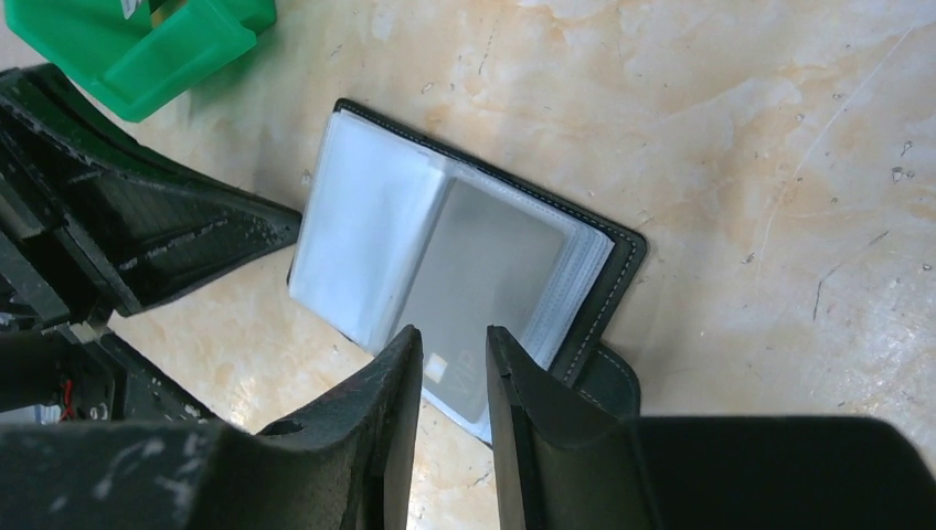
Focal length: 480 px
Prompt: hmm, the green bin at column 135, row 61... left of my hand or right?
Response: left

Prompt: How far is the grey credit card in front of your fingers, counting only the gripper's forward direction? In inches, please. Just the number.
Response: 1.5

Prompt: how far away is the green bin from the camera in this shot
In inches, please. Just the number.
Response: 9.8

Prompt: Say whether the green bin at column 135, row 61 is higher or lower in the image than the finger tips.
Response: higher

